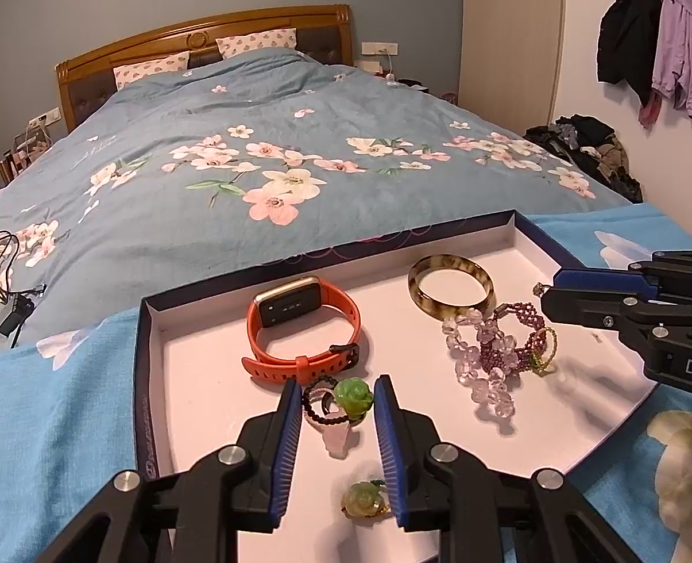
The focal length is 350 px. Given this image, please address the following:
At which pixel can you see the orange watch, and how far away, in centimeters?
(304, 338), 21.0 centimeters

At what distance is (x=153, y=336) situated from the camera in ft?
0.63

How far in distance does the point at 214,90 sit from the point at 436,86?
5.299 feet

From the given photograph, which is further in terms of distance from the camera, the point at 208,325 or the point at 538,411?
the point at 208,325

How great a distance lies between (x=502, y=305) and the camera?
0.736 feet

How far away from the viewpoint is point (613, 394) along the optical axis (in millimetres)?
169

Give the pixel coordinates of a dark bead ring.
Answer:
(318, 401)

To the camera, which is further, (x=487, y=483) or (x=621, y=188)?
(x=621, y=188)

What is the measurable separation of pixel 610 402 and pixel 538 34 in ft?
6.98

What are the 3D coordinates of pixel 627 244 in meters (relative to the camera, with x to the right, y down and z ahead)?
(0.314, -0.045, 0.300)

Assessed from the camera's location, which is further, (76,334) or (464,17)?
(464,17)

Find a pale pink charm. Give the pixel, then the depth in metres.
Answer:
(341,439), 0.156 metres

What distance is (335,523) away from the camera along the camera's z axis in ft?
0.42

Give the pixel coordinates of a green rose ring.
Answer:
(354, 395)

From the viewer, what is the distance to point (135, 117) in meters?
1.10

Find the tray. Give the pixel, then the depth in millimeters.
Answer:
(149, 364), 171 millimeters

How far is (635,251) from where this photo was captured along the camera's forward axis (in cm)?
29.0

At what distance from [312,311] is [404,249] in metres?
0.08

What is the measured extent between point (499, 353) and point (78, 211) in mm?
727

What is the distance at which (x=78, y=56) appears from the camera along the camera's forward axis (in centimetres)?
128.7

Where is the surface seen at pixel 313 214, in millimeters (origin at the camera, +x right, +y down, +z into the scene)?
(-41, -85, 442)

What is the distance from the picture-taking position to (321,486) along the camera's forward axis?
142 millimetres
